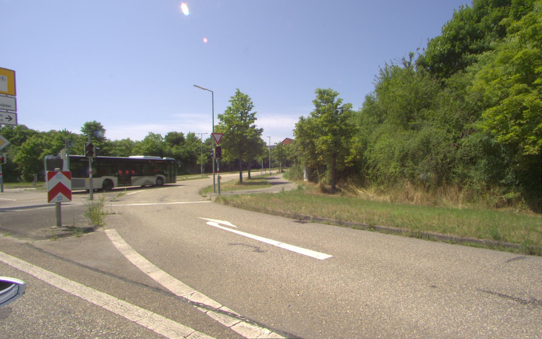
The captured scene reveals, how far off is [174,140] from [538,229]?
7957 centimetres

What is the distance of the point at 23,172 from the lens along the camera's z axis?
46489 mm

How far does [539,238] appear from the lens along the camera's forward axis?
5434mm

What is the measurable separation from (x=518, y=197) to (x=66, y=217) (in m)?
15.6

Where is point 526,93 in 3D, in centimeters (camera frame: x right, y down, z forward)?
(834, -253, 906)

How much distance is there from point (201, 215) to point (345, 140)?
10360mm

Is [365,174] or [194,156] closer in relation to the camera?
[365,174]

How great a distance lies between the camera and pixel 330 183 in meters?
21.2

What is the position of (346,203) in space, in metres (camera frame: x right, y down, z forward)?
(3.29, 1.22, 12.11)

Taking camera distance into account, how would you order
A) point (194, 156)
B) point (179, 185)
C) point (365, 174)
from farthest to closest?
point (194, 156) > point (179, 185) > point (365, 174)

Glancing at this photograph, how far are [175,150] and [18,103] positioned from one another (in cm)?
5917

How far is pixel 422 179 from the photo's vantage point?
13.4 metres

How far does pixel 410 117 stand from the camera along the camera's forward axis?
1657cm

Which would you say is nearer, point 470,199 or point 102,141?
point 470,199

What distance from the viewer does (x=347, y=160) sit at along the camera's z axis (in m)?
16.2

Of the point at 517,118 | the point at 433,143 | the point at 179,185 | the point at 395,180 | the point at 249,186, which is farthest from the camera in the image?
the point at 179,185

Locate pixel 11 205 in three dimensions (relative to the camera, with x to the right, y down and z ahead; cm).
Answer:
(-1239, 140, 1322)

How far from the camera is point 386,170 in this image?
14.6 m

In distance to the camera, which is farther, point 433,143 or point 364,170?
point 364,170

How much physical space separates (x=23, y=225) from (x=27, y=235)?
1.17 meters

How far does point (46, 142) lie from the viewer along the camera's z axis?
156ft

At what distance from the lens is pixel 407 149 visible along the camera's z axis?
1402 cm

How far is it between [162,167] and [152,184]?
6.89ft
